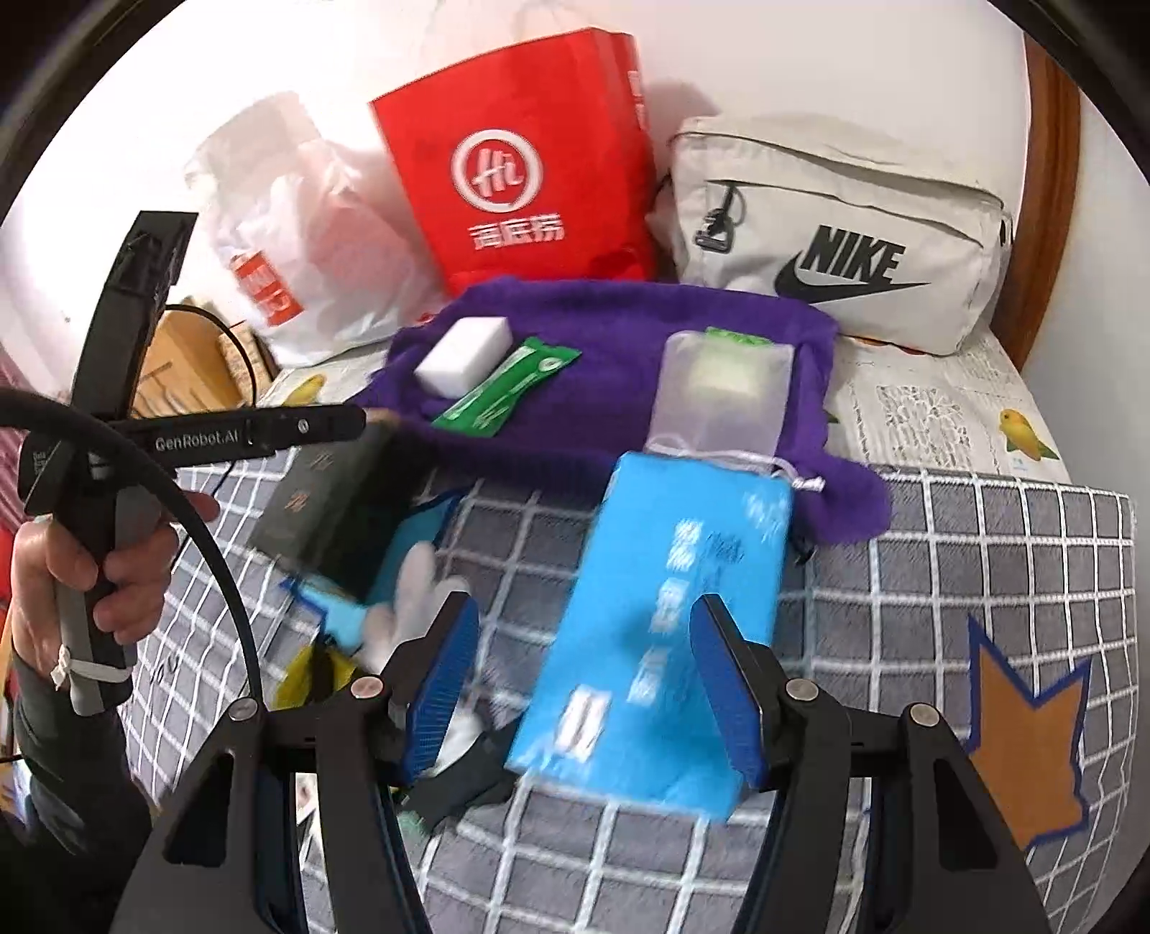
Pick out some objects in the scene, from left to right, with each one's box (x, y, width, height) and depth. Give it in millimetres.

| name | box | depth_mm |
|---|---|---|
| white plastic bag | [185, 92, 257, 275] | 355 |
| white plush toy | [297, 542, 186, 310] | 222 |
| purple cloth | [354, 278, 537, 266] | 308 |
| red paper bag | [372, 29, 283, 265] | 299 |
| white box | [415, 317, 97, 82] | 347 |
| green packet | [432, 337, 149, 101] | 324 |
| blue box | [508, 454, 285, 364] | 149 |
| white plastic bag | [645, 331, 149, 135] | 270 |
| white Nike bag | [652, 114, 360, 241] | 255 |

